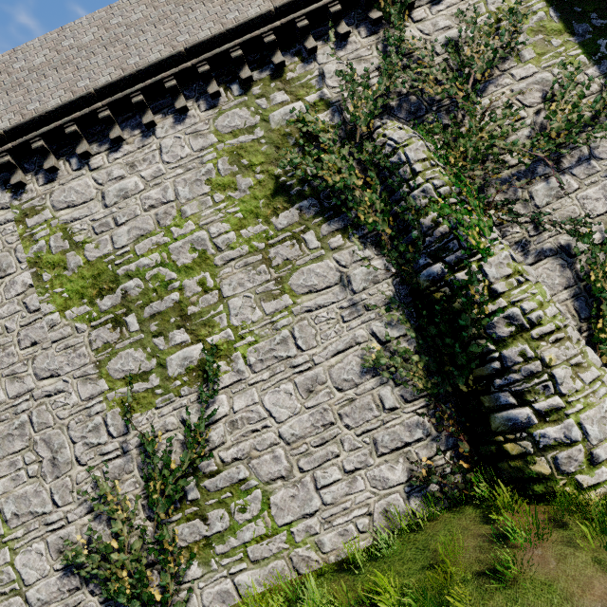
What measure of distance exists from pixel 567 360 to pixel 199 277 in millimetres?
8246

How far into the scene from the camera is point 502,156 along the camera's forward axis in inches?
306

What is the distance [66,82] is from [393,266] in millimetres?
10207

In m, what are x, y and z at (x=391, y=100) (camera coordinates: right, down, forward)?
(2.26, -5.25, 7.83)

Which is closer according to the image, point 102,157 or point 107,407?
point 107,407

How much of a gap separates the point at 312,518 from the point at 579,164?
10674 mm

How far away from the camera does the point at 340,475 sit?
684 cm

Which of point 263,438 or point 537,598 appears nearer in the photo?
point 537,598

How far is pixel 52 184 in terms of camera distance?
8.49 m

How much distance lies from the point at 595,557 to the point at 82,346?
1068cm

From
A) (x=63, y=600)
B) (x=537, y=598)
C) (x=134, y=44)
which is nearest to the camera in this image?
(x=537, y=598)

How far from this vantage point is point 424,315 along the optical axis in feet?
23.2

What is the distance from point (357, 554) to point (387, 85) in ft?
35.3

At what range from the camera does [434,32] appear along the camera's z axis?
27.8ft

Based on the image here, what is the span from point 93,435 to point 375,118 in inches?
426

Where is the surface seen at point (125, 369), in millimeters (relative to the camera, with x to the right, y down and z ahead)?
(-4417, 1637, 7539)

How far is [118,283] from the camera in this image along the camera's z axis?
7910mm

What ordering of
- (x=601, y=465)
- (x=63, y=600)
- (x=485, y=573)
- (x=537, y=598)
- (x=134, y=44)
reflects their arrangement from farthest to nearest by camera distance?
1. (x=134, y=44)
2. (x=63, y=600)
3. (x=601, y=465)
4. (x=485, y=573)
5. (x=537, y=598)

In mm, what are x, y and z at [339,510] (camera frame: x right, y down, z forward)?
(789, 4598, 6734)

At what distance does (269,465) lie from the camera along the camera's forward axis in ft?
22.9

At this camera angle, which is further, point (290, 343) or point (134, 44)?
point (134, 44)

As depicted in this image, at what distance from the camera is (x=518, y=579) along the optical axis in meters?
4.51

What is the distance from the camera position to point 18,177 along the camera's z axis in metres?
8.38
